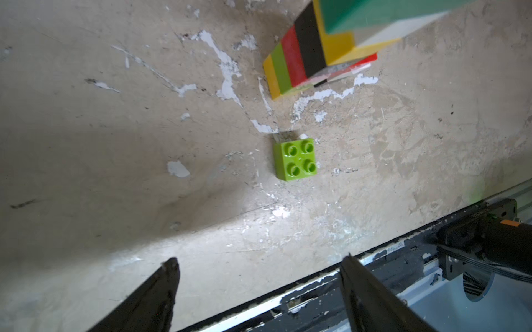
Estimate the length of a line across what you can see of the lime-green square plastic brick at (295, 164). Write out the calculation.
Actual span ≈ 3.1 cm
Opposite edges: (292, 141), (298, 178)
Span in pixels = √((298 − 292)² + (178 − 141)²) = 37 px
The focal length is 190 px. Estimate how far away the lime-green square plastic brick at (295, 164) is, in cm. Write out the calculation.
Distance from the camera = focal length × actual span / span in pixels = 190 × 3.1 / 37 = 15.9 cm
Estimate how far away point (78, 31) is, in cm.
12.3
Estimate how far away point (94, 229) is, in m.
0.133
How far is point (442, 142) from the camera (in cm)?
26.1
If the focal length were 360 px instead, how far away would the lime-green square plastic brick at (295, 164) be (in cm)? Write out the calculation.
Distance from the camera = focal length × actual span / span in pixels = 360 × 3.1 / 37 = 30.2 cm
